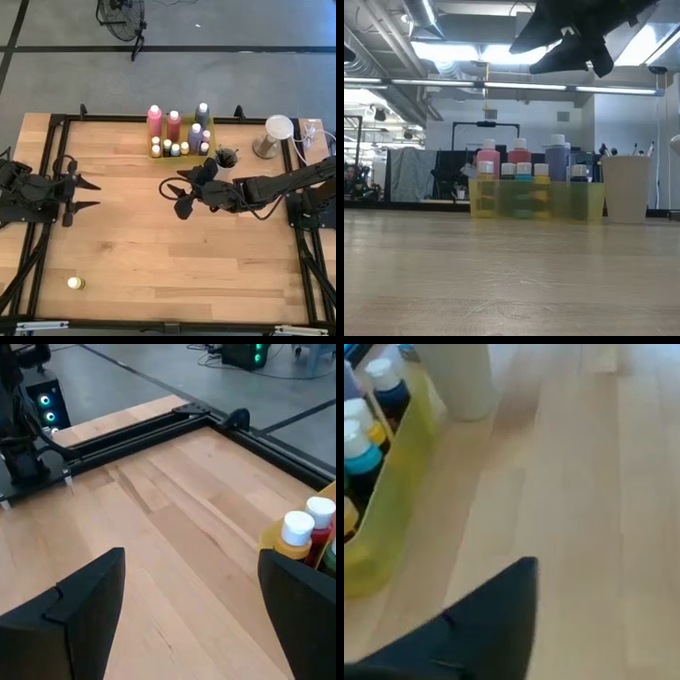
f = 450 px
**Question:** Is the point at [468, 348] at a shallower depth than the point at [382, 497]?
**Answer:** no

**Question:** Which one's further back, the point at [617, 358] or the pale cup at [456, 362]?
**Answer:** Between the point at [617, 358] and the pale cup at [456, 362], the object deeper in the scene is the point at [617, 358].

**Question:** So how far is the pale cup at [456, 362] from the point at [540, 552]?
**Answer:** Measured in 3D, the distance from the pale cup at [456, 362] to the point at [540, 552] is 23 cm.

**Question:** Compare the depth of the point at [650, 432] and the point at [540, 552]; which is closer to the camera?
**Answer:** Between the point at [650, 432] and the point at [540, 552], the one that comes first in depth is the point at [540, 552].

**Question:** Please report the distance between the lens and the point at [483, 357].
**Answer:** From the viewpoint of this photo, the point at [483, 357] is 50 cm away.

